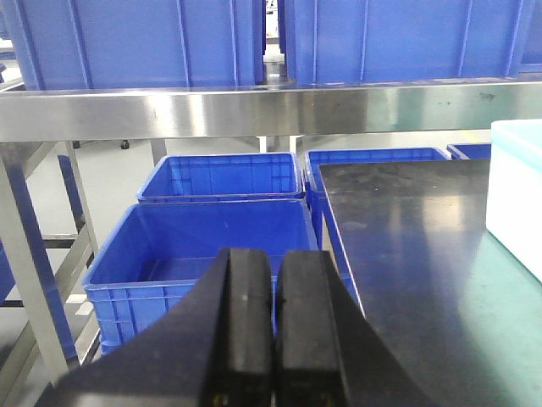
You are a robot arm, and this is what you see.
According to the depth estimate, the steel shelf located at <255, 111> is fifty-five centimetres from the camera.
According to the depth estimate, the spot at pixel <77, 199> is one hundred twenty-eight centimetres from the camera.
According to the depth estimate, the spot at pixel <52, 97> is fifty-three centimetres from the camera.
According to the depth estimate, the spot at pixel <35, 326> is seventy-four centimetres from the camera.
